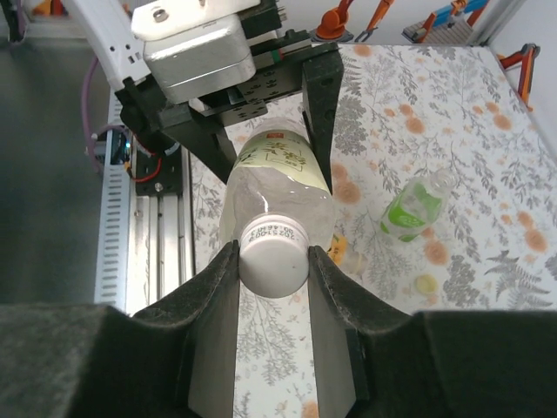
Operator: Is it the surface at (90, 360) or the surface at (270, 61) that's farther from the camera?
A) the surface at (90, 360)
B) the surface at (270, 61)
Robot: B) the surface at (270, 61)
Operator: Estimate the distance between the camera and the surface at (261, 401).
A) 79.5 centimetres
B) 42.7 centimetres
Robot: B) 42.7 centimetres
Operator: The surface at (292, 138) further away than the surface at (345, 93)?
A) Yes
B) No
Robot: B) No
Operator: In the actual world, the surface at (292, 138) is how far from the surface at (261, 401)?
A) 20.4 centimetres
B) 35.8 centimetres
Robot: B) 35.8 centimetres
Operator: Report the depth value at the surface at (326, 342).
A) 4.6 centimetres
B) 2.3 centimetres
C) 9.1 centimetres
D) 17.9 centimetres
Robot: A) 4.6 centimetres
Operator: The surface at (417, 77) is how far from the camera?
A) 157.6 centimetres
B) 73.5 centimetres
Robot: B) 73.5 centimetres
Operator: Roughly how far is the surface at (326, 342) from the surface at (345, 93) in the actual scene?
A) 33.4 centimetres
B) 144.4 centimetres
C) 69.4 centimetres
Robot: C) 69.4 centimetres
